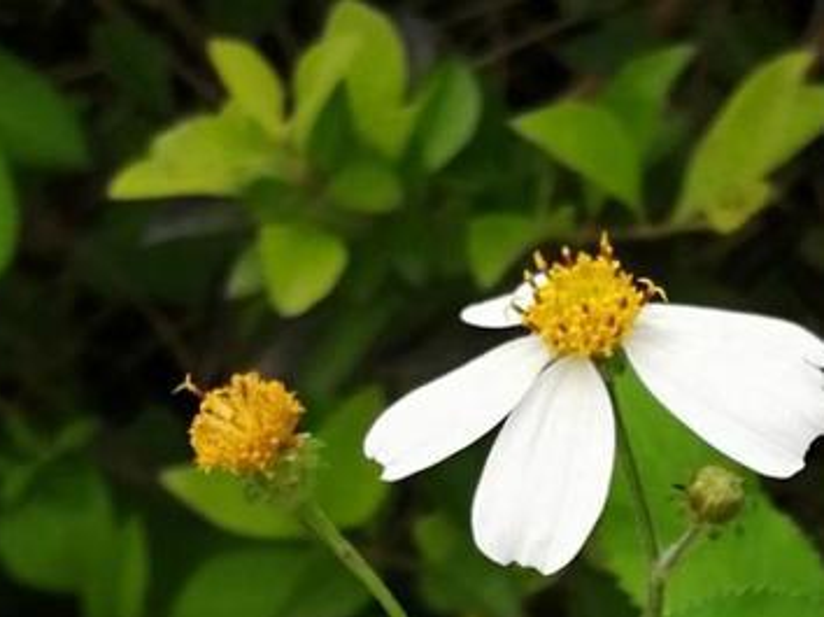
* **deeper object, the point at (x=375, y=175) vs the yellow disc floret at (x=585, y=301):** the point at (x=375, y=175)
* **depth of the point at (x=538, y=359):** 26.2 cm
* **the white petal at (x=548, y=471) depth:** 24.7 cm
* **closer to camera (the flower bud at (x=245, y=427) vs the point at (x=808, y=182)):** the flower bud at (x=245, y=427)
* **lens-to-point at (x=457, y=487) distance:** 34.2 cm
* **measured distance the flower bud at (x=245, y=427) to the yellow disc floret at (x=585, y=301):** 2.5 cm
* **spatial distance the point at (x=538, y=359) to the point at (x=375, y=175):** 6.6 cm
